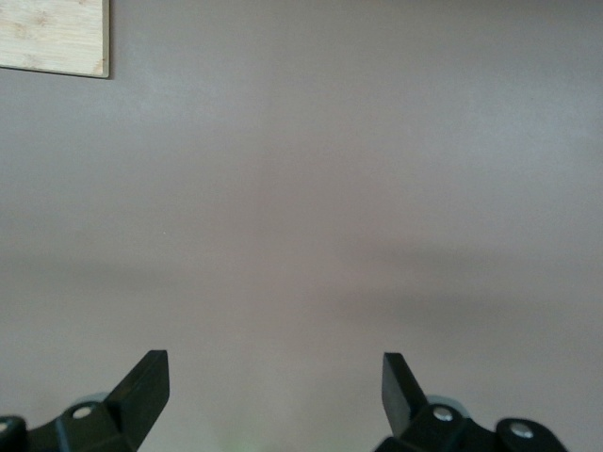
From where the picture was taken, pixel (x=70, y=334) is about 23.7 inches away.
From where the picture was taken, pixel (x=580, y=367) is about 24.3 inches away.
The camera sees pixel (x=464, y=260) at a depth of 22.8 inches.
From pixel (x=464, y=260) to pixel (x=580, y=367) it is 11.4 inches.
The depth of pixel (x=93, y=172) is 21.6 inches.
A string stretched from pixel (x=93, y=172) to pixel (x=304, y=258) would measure 13.7 inches.
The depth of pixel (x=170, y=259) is 22.7 inches.
